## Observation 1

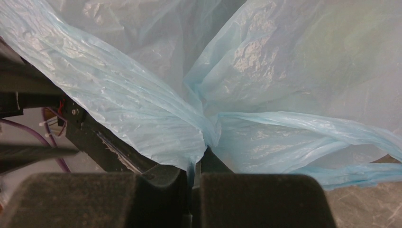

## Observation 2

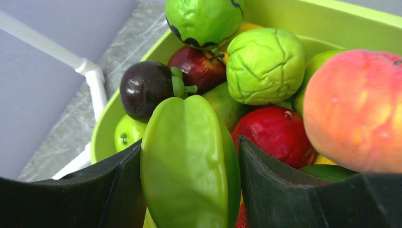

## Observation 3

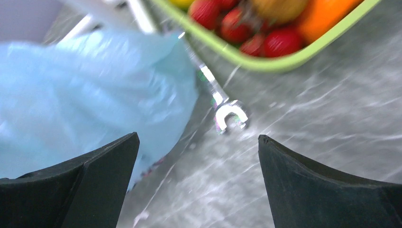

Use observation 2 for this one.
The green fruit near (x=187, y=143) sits 0.04m from the gripper's fingertips.
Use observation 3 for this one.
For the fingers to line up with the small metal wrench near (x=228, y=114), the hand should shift 0.04m to the right.
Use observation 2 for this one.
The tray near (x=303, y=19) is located 0.16m from the end effector's fingertips.
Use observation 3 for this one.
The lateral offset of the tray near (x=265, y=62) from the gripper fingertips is 0.06m to the right.
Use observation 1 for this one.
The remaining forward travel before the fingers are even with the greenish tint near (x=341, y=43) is 0.09m.
